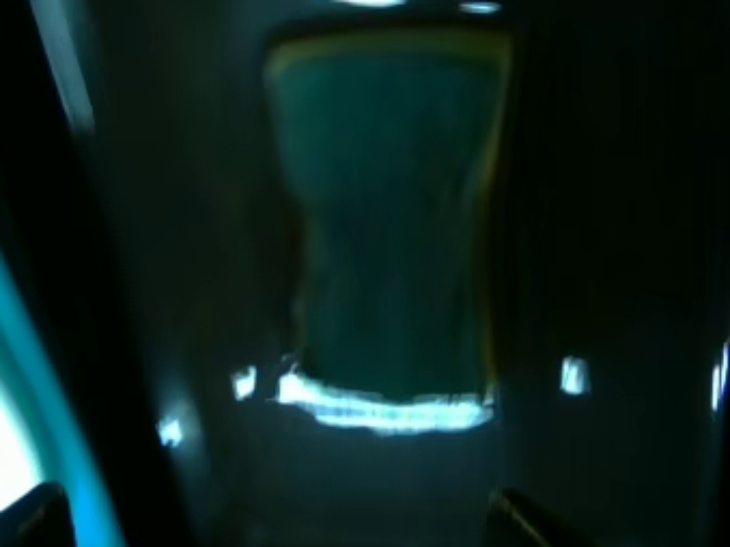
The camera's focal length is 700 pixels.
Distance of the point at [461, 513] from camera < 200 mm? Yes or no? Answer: no
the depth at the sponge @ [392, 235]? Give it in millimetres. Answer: 205 mm
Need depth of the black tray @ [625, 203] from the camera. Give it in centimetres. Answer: 19.3 cm
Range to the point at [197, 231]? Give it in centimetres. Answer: 20.9 cm
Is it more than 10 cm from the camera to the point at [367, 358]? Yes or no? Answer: yes
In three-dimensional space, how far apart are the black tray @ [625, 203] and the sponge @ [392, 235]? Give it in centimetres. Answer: 6.2 cm
